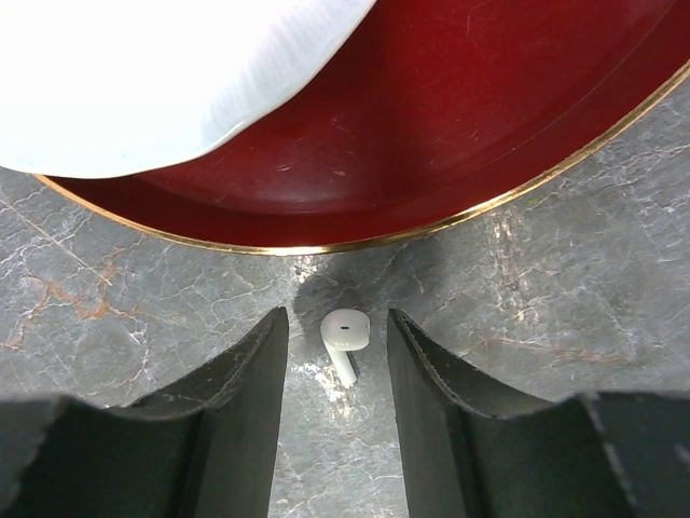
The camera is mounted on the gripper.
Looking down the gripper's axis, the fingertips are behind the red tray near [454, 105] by 4.7cm.
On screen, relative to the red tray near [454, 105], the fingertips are lower.
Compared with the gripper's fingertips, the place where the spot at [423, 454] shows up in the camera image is lower.
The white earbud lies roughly 0.7cm from the fingertips.
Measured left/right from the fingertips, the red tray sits 3.9cm right.
